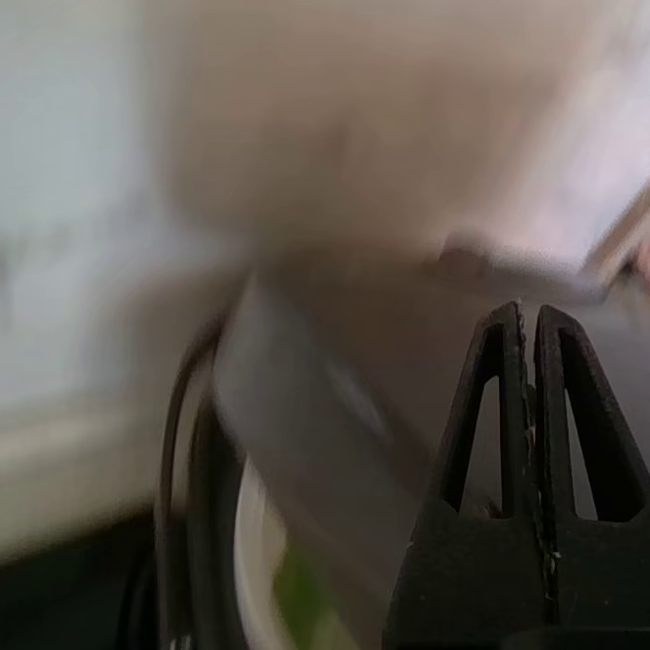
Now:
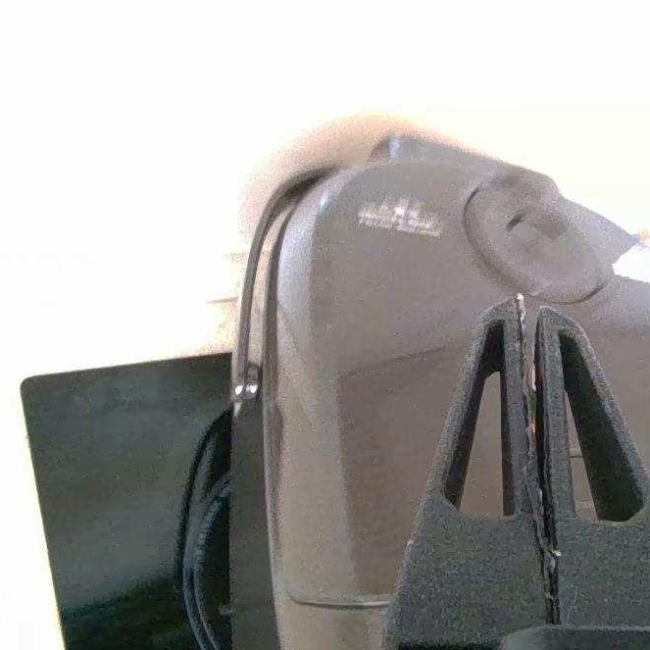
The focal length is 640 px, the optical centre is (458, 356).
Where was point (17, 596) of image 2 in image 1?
out of view
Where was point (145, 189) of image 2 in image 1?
[41, 325]
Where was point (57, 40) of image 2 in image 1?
out of view
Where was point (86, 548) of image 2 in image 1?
out of view
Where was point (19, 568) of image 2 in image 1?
out of view
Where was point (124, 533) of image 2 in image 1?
out of view
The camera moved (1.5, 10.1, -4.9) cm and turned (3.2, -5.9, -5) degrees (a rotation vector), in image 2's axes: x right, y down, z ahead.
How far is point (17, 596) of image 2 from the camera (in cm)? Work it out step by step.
Match in image 1: out of view, so can't triangulate
Estimated depth ≈ 35.4 cm
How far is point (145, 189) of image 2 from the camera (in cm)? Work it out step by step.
Match in image 1: (41, 325)
Lens distortion: small
With the camera's turn undone = (41, 325) rotated by (-3.2, 5.9, 5) degrees = (133, 330)
Disparity in y = 330 − 189 = 141 px
Pixels from centre = 330 − 356 = -26 px
Depth = (focal length × move down − pixels from centre × move ahead) / disparity = (640 × 10.1 − (-26) × (-4.9)) / 141 = (6464 − 127.4) / 141 = 6336.6 / 141 = 44.9 cm
